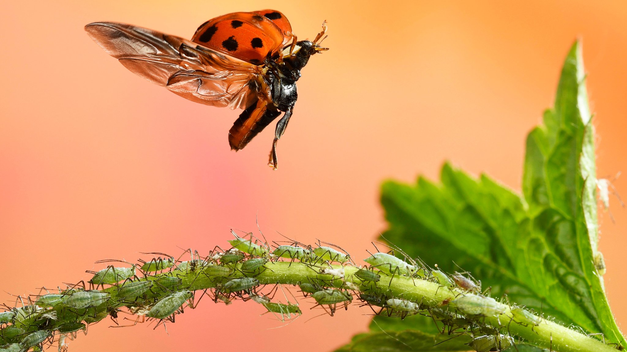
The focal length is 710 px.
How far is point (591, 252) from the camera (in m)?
0.046
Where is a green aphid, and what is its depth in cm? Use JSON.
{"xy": [478, 305], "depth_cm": 3.5}
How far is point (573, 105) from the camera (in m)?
0.052
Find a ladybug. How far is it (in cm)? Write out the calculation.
Location: (222, 66)
Edge pixels: (84, 28), (295, 81)
Span in pixels = sqrt((295 - 84)**2 + (81 - 28)**2) = 218 px
True span ~ 1.1 cm
Distance = focal length * true span / span in pixels = 710 * 1.1 / 218 = 3.6 cm
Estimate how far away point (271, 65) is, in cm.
3.9
